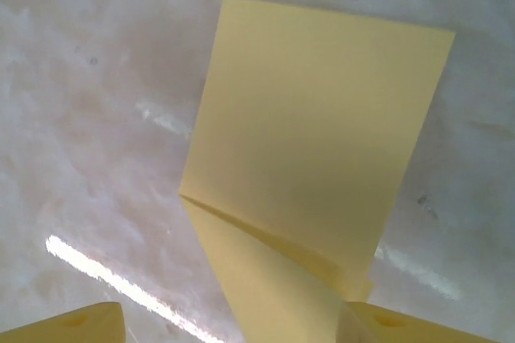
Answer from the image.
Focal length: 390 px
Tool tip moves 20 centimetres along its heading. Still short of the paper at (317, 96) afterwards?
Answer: No
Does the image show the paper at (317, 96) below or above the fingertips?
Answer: Above
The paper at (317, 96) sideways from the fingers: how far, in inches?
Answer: Right 1.7 inches
